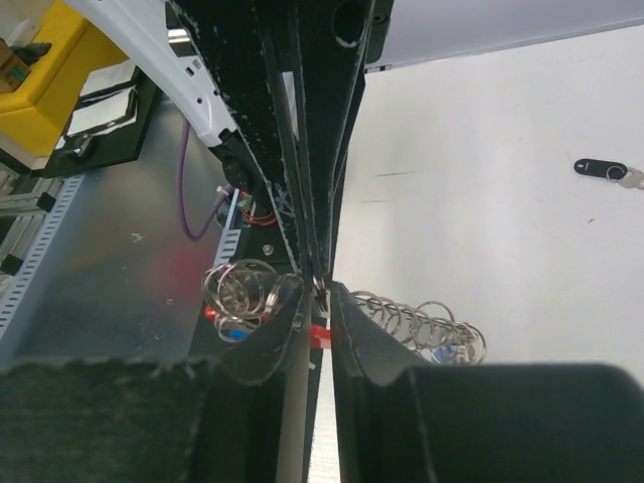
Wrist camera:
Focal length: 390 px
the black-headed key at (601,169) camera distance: 41.7 centimetres
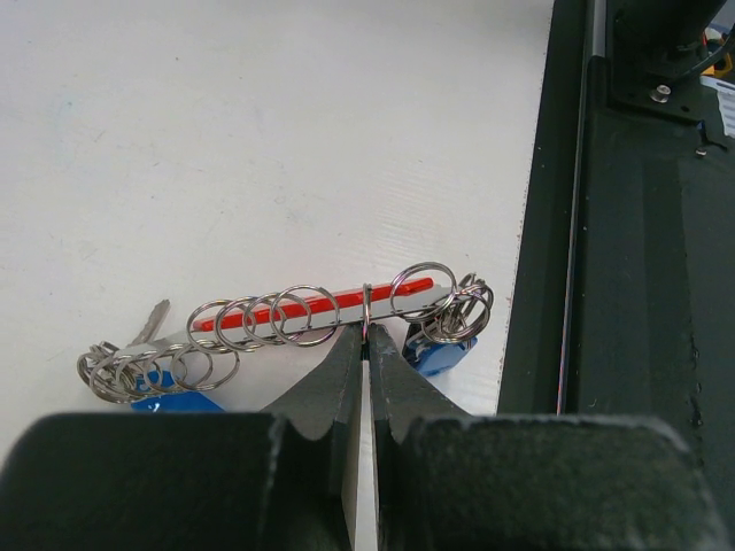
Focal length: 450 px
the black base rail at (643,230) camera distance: 27.3 centimetres
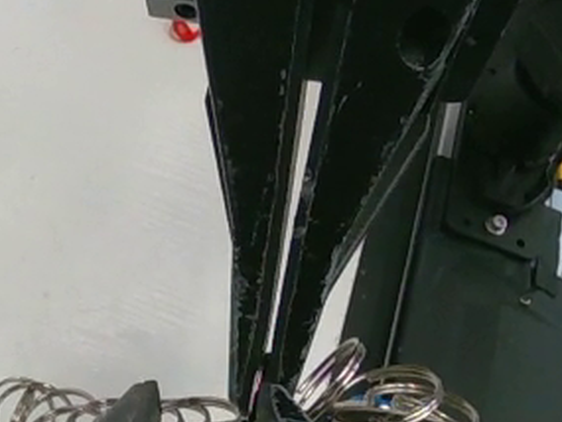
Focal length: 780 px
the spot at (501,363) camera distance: 49.6 centimetres
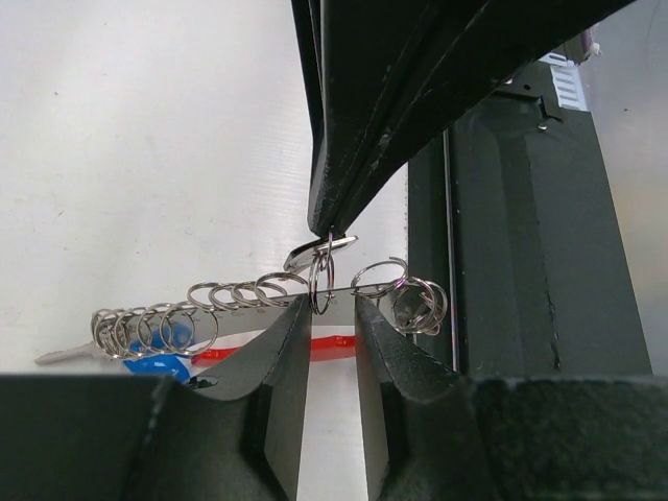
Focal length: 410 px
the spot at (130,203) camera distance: 26.5 centimetres
